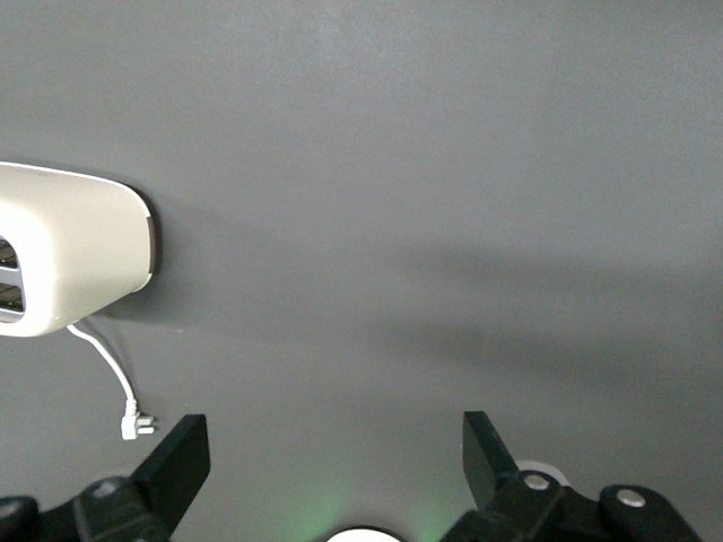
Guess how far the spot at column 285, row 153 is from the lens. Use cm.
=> 47.1 centimetres.
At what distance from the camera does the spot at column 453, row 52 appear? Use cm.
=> 41.8 centimetres.
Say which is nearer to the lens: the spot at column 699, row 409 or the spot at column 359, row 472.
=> The spot at column 699, row 409.
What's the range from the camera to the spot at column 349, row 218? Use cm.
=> 48.4 centimetres.
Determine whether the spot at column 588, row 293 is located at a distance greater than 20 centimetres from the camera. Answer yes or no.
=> Yes.
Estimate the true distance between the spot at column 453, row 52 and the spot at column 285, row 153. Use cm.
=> 19.7 centimetres.
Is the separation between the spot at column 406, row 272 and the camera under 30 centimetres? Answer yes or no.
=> No.
